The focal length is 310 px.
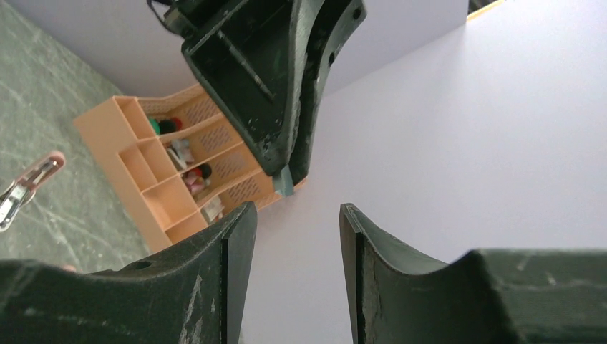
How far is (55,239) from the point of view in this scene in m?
0.411

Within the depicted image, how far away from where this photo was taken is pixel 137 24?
61.6cm

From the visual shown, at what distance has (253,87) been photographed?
0.522 ft

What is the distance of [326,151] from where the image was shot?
885 millimetres

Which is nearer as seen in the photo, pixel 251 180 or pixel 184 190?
pixel 184 190

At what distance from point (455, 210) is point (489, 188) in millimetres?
92

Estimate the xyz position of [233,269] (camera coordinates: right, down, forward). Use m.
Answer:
(-0.025, 0.033, 0.105)

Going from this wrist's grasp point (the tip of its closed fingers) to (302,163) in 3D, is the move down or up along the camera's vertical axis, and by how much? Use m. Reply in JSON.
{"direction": "up", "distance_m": 0.023}

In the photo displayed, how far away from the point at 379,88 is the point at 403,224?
417 mm

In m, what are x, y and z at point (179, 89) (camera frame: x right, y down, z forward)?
(-0.324, -0.202, 0.771)

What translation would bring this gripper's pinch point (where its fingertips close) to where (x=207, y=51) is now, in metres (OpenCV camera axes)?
(-0.048, -0.081, 0.014)

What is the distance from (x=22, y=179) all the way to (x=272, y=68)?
40.1 cm

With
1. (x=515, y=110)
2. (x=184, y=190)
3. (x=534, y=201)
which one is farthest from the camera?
(x=515, y=110)

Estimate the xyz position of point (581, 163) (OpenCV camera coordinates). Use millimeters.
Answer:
(597, -15, 672)

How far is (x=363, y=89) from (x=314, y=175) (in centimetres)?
30.8

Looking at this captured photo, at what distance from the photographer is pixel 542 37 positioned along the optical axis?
825mm

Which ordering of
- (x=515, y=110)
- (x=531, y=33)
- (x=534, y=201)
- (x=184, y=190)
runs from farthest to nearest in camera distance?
1. (x=531, y=33)
2. (x=515, y=110)
3. (x=534, y=201)
4. (x=184, y=190)

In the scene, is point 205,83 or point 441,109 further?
point 441,109

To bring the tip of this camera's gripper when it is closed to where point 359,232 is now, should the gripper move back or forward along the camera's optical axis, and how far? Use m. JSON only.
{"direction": "back", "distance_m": 0.050}

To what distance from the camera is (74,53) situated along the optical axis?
2.030 feet

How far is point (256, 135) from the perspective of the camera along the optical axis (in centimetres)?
15.2

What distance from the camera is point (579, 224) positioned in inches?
24.59

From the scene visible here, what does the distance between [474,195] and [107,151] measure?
0.759 metres

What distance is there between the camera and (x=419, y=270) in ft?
0.218

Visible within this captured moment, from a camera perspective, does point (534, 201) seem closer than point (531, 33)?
Yes

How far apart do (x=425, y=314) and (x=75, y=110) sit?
2.205 feet

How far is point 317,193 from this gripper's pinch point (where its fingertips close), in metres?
0.688
